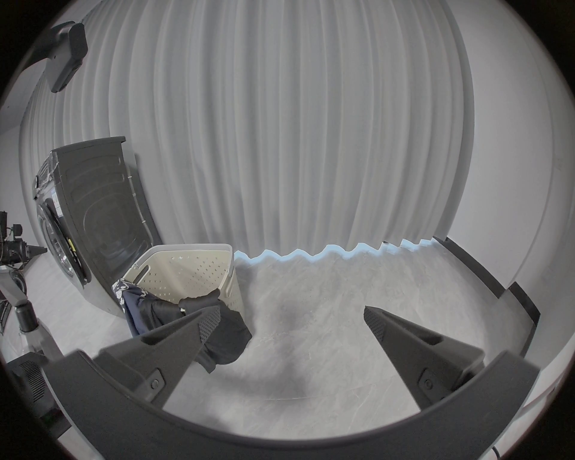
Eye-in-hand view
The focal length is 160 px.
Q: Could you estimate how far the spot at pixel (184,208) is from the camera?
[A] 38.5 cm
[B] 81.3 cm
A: [B]
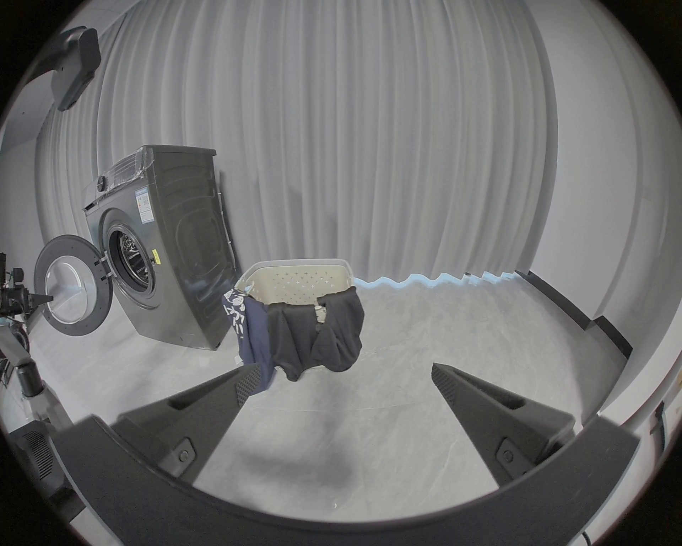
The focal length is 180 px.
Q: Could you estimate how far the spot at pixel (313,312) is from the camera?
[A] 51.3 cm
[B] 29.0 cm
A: [A]
